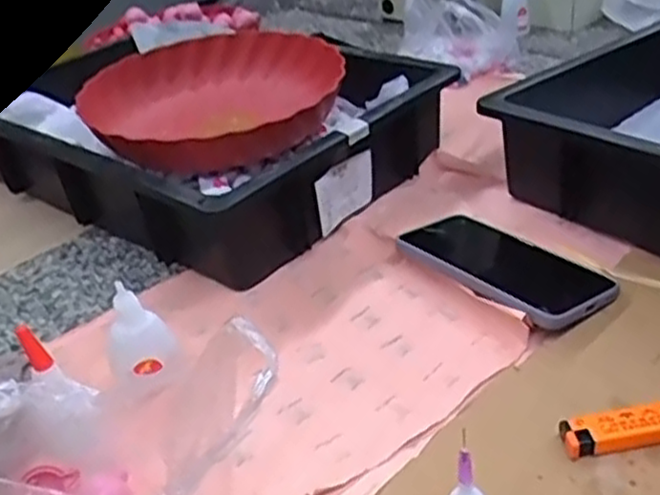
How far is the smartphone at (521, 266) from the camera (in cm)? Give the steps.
Edges: (408, 231), (596, 312)
Physical span parallel to the image plane ~ 15.4 cm
Apparent span = sqrt((596 - 408)**2 + (312 - 231)**2) = 205 px
Focal length ~ 750 px
Depth = focal length * physical span / apparent span = 750 * 15.4 / 205 = 56.3 cm
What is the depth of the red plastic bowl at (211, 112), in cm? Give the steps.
Edges: (82, 120), (344, 57)
Physical span parallel to the image plane ~ 25.8 cm
Apparent span = sqrt((344 - 82)**2 + (120 - 57)**2) = 269 px
Depth = focal length * physical span / apparent span = 750 * 25.8 / 269 = 71.9 cm
